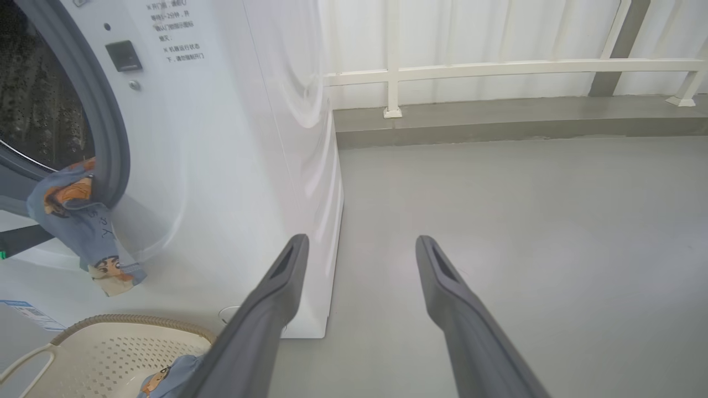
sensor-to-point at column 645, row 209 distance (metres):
0.67
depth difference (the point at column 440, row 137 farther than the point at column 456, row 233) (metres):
0.35
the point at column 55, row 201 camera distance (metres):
0.27
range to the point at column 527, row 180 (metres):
0.81
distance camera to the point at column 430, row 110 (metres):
1.13
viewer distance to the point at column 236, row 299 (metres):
0.39
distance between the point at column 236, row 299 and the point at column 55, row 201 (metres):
0.23
